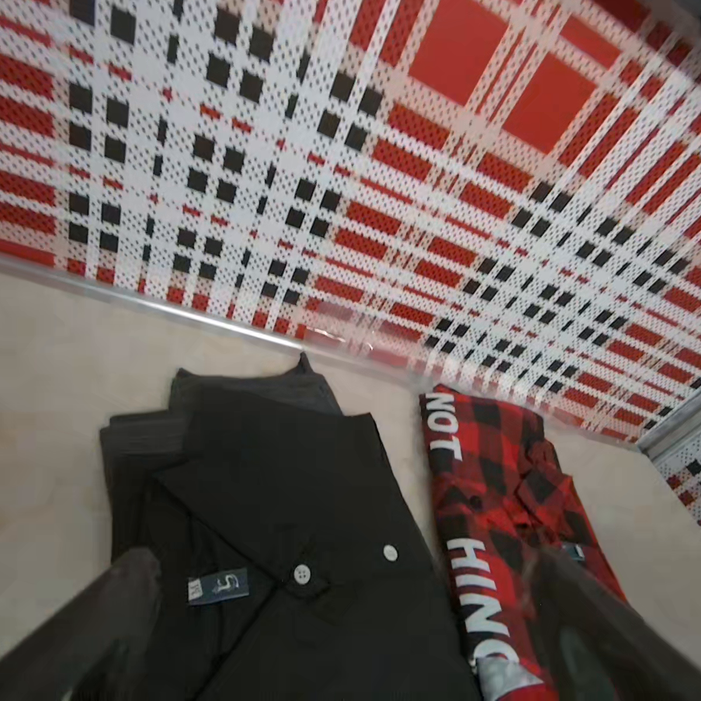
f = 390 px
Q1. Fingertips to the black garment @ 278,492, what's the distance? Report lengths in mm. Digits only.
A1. 241

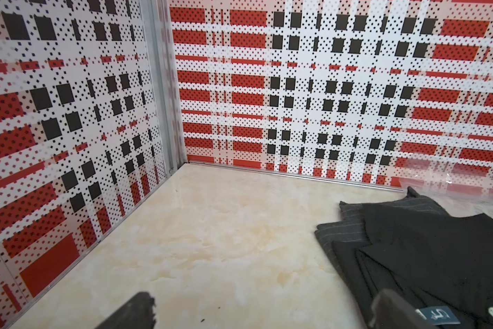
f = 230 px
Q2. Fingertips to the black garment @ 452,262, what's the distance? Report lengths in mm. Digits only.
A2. 284

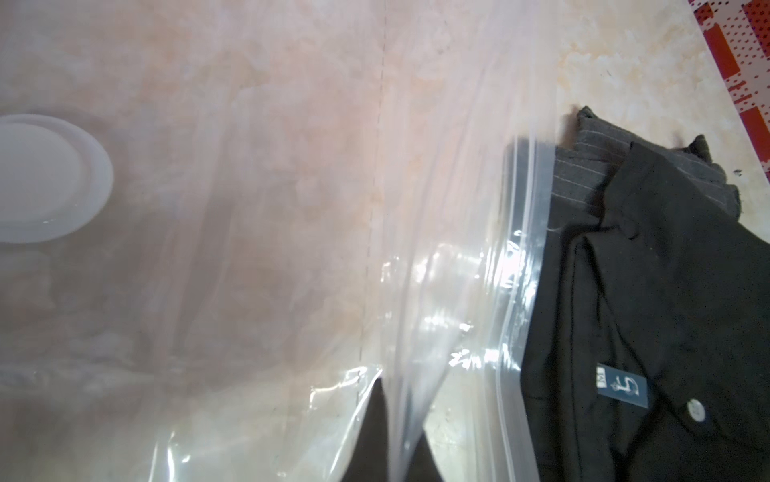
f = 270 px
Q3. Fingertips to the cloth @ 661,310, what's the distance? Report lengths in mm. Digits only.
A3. 210

